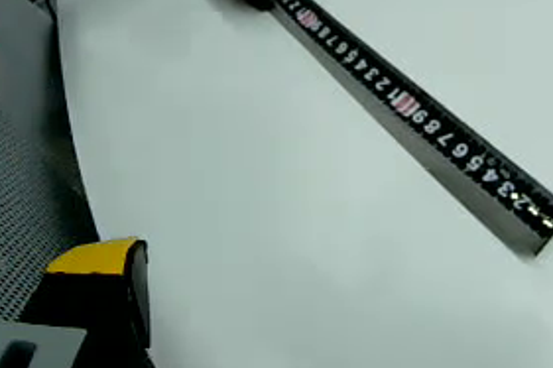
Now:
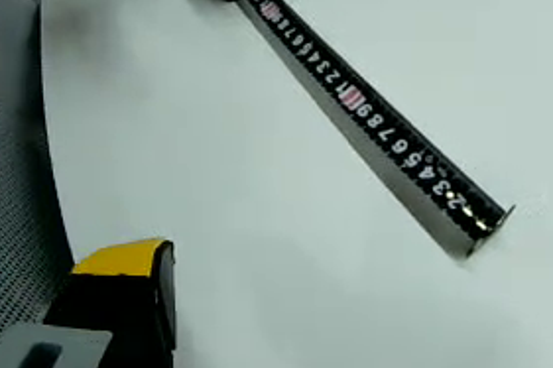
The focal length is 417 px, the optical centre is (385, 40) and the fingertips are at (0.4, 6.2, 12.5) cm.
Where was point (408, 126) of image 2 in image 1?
[467, 131]
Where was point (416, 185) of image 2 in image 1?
[481, 188]
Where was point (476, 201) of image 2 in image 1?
[540, 200]
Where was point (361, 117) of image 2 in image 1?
[417, 123]
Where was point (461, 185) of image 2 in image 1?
[525, 186]
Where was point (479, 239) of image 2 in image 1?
[547, 237]
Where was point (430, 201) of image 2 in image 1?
[496, 203]
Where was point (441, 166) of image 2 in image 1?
[504, 168]
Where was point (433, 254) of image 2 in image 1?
[497, 253]
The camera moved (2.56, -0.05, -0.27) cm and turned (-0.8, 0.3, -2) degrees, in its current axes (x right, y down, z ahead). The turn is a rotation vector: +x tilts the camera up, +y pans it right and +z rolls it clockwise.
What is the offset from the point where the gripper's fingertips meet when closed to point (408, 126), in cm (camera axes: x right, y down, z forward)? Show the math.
Match in image 1: (467, 131)
Lens distortion: small
Without the rotation = (467, 131) rotated by (0.8, -0.3, 2) degrees = (461, 128)
Shift in x = 461 - 408 = 53 px
Pixels from centre = 461 - 385 = 76 px
Depth = (focal length * move right - pixels from centre * move ahead) / shift = (417 * 2.56 - 76 * (-0.27)) / 53 = (1067.52 - (-20.52)) / 53 = 1088.04 / 53 = 20.5 cm
Right of the camera = (x - centre x) * depth / focal length = (408 - 385) * 20.5 / 417 = 1.1 cm
Down from the camera = (y - centre y) * depth / focal length = (126 - 40) * 20.5 / 417 = 4.2 cm
From the fingertips = (right, down, depth) - fingertips = (1.1, 4.2, 20.5) - (0.4, 6.2, 12.5) = (0.7, -2.0, 8.0) cm
Is that point where the fingertips would close? no
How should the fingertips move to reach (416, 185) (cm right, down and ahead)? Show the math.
Match in image 1: (481, 188)
Lens distortion: large, but it has little effect on this depth
Without the rotation = (481, 188) rotated by (0.8, -0.3, 2) degrees = (473, 185)
Shift in x = 473 - 416 = 57 px
Pixels from centre = 473 - 385 = 88 px
Depth = (focal length * move right - pixels from centre * move ahead) / shift = (417 * 2.56 - 88 * (-0.27)) / 57 = (1067.52 - (-23.76)) / 57 = 1091.28 / 57 = 19.1 cm
Right of the camera: about 1.5 cm
Down from the camera: about 7.0 cm
From the fingertips = (right, down, depth) - fingertips = (1.5, 7.0, 19.1) - (0.4, 6.2, 12.5) = (1.1, 0.8, 6.6) cm
Is that point where the fingertips would close? no
